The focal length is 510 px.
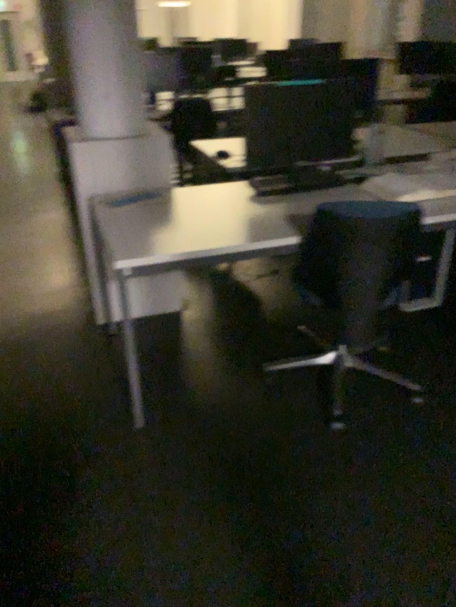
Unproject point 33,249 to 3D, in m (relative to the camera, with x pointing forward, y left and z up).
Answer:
(3.74, 1.41, 0.35)

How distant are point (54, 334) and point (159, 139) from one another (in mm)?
1129

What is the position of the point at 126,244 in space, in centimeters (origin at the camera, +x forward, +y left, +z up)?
(180, 35, 19)

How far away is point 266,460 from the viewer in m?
1.87

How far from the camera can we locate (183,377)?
7.62 ft

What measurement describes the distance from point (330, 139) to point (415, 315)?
0.94 m

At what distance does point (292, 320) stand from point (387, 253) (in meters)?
1.03

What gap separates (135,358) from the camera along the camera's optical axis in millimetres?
2449

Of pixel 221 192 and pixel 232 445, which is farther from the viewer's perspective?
pixel 221 192

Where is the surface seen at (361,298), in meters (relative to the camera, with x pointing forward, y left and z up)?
(1.86, -0.49, -0.01)

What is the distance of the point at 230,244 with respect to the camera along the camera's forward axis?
1.84 metres

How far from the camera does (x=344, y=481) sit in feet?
5.83

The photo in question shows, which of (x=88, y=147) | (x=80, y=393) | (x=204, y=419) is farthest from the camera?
(x=88, y=147)

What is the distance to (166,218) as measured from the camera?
6.76 feet

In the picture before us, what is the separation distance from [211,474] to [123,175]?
1.44m

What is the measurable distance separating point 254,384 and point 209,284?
1.01 meters

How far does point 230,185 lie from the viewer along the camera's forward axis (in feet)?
8.03

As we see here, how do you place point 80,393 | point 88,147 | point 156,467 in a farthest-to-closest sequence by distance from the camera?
point 88,147 > point 80,393 > point 156,467

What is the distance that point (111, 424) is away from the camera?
2.06 meters

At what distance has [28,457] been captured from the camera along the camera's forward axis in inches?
74.7

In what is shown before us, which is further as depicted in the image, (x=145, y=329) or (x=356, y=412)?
(x=145, y=329)

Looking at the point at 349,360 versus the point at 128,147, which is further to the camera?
the point at 128,147

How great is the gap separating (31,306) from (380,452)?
2.07m
